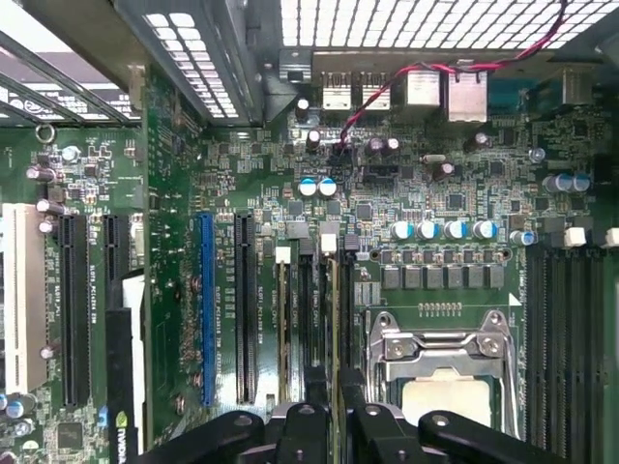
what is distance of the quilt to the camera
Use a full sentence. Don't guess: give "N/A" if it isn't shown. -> N/A
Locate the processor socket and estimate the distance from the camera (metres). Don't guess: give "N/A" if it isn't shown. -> <445, 388>, 0.184 m
